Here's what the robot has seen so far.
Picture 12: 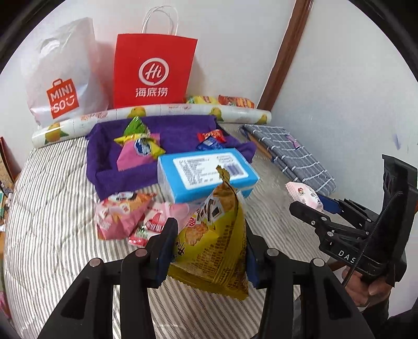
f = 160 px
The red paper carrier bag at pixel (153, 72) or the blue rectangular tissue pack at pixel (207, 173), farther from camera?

the red paper carrier bag

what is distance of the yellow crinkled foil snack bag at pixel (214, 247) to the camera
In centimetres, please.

roughly 8 centimetres

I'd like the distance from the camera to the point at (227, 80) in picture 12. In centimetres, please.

roughly 58 centimetres

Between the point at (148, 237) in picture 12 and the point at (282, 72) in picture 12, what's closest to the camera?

the point at (148, 237) in picture 12

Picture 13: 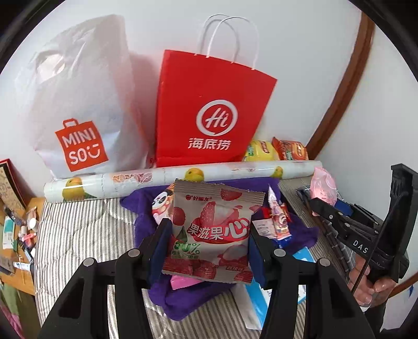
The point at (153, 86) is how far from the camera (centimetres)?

roughly 30 centimetres

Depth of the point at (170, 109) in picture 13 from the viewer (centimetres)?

roughly 26 centimetres

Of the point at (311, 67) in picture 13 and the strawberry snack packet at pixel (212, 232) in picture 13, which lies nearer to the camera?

the strawberry snack packet at pixel (212, 232) in picture 13

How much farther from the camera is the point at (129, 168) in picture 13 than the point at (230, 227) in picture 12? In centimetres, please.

22 centimetres

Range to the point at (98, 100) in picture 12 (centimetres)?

roughly 33 centimetres

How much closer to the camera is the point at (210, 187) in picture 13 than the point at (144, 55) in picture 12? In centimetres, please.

19 centimetres

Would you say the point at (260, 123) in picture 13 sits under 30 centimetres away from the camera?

no

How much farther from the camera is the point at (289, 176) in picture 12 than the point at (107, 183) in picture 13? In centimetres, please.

14 centimetres

